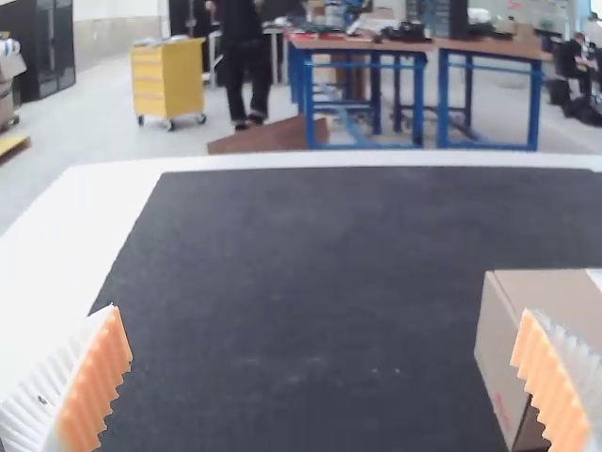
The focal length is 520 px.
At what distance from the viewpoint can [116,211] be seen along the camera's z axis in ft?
2.617

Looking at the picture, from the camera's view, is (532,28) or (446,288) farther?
(532,28)

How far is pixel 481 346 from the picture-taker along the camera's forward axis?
0.428m

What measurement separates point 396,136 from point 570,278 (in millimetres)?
3906

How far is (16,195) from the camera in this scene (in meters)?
3.206

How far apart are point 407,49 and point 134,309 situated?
2.575 metres

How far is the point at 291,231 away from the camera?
0.702m

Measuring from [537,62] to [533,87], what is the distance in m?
0.169

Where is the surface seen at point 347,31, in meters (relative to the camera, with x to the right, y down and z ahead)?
(0.147, -1.301, 3.095)

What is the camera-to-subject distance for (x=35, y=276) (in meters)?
0.604

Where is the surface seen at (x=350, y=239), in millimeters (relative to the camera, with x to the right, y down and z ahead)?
(34, 6, 682)

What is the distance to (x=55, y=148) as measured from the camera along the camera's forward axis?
4.343 m

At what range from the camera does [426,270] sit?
0.600m

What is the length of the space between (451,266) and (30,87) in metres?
7.995

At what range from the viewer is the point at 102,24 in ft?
25.671

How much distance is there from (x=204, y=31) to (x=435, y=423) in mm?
6806

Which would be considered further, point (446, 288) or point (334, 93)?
point (334, 93)

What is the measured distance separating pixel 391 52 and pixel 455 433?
276.0 centimetres

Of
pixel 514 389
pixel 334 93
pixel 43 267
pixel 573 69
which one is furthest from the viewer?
pixel 573 69

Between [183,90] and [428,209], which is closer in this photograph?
[428,209]

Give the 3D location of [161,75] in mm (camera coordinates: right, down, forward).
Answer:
(-1505, -1470, 4380)

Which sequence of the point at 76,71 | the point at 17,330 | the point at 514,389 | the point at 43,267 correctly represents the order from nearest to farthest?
1. the point at 514,389
2. the point at 17,330
3. the point at 43,267
4. the point at 76,71

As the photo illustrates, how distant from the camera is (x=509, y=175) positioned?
0.948 metres
